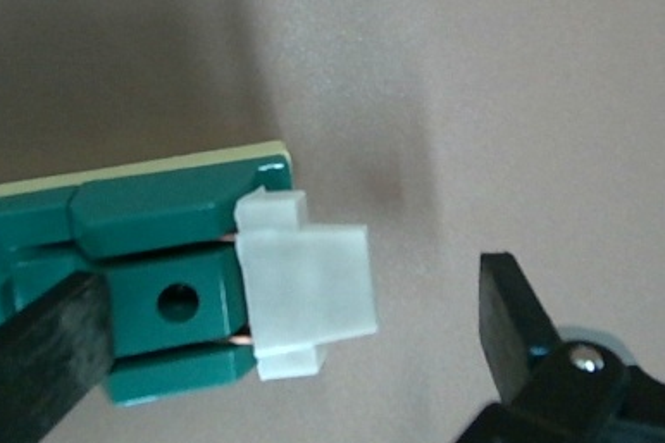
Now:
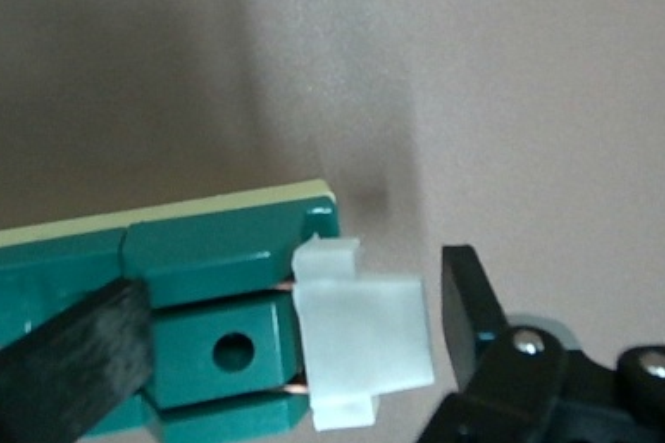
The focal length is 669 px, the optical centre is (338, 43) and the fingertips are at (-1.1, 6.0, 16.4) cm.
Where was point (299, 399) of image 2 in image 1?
[245, 350]
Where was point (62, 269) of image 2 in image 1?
[10, 224]
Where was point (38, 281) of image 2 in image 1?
out of view
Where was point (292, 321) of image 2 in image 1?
[236, 272]
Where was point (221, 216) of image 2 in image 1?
[174, 174]
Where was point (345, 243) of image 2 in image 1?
[289, 195]
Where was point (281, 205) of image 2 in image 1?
[235, 164]
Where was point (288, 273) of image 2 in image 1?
[232, 224]
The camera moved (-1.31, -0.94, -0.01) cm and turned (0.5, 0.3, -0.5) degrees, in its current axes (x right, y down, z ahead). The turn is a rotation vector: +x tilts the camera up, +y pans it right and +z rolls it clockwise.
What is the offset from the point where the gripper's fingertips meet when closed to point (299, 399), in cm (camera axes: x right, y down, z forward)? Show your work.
Same point in image 1: (245, 350)
Lens distortion: small
With the camera's turn undone = (245, 350) rotated by (-0.5, -0.3, 0.5) degrees = (238, 356)
Parallax in x = 238 − 299 = -61 px
Pixels from centre = 238 − 338 = -100 px
Depth = (focal length × move right − pixels from centre × move ahead) ÷ parallax = (669 × (-1.31) − (-100) × (-0.01)) ÷ (-61) = (-876.39 − 1) ÷ (-61) = -877.39 ÷ (-61) = 14.4 cm
Right of the camera = (x − centre x) × depth ÷ focal length = (299 − 338) × 14.4 ÷ 669 = -0.8 cm
Down from the camera = (y − centre y) × depth ÷ focal length = (399 − 43) × 14.4 ÷ 669 = 7.7 cm
From the fingertips = (right, down, depth) − fingertips = (-0.8, 7.7, 14.4) − (-1.1, 6.0, 16.4) = (0.3, 1.7, -2.0) cm
Would closing now pinch that exact spot? maybe
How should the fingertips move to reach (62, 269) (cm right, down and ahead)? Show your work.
Same point in image 1: (10, 224)
Lens distortion: small
With the camera's turn undone = (10, 224) rotated by (-0.5, -0.3, 0.5) degrees = (3, 228)
Parallax in x = 3 − 62 = -59 px
Pixels from centre = 3 − 338 = -335 px
Depth = (focal length × move right − pixels from centre × move ahead) ÷ parallax = (669 × (-1.31) − (-335) × (-0.01)) ÷ (-59) = (-876.39 − 3.35) ÷ (-59) = -879.74 ÷ (-59) = 14.9 cm
Right of the camera = (x − centre x) × depth ÷ focal length = (62 − 338) × 14.9 ÷ 669 = -6.1 cm
Down from the camera = (y − centre y) × depth ÷ focal length = (269 − 43) × 14.9 ÷ 669 = 5.0 cm
From the fingertips = (right, down, depth) − fingertips = (-6.1, 5.0, 14.9) − (-1.1, 6.0, 16.4) = (-5.0, -1.0, -1.5) cm
Would closing now pinch that exact spot? no
